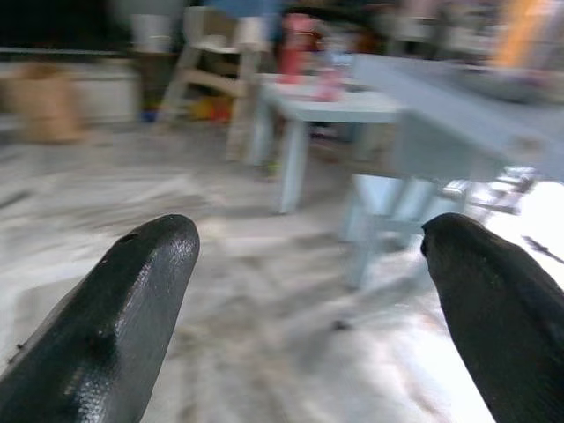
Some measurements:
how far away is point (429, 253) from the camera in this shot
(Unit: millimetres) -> about 101 millimetres
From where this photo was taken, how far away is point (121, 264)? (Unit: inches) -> about 2.7 inches
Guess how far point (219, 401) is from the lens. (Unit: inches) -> about 33.3 inches
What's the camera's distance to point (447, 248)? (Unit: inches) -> about 3.5 inches
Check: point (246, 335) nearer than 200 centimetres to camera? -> yes
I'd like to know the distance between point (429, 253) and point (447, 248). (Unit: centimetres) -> about 1.2 centimetres
